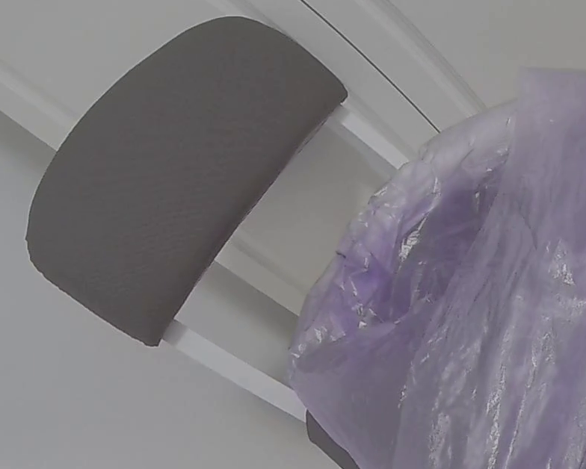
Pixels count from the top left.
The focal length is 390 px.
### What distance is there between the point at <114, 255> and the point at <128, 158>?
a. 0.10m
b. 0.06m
a.

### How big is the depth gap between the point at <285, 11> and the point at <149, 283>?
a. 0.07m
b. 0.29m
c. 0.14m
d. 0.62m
c.

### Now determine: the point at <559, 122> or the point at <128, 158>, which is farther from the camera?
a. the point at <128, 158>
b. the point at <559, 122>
a.

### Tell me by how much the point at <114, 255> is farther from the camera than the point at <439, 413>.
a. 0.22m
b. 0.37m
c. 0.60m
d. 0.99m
a.

